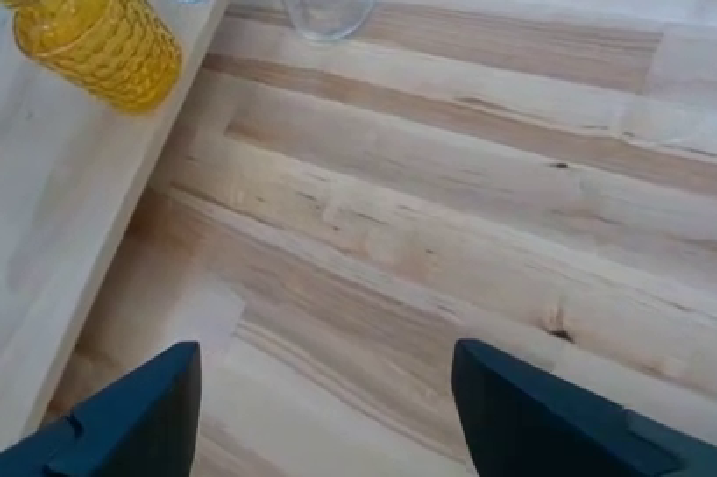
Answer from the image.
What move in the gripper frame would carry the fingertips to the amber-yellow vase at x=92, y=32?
11 cm left, 7 cm up, 23 cm forward.
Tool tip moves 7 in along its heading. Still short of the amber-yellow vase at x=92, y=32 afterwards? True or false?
True
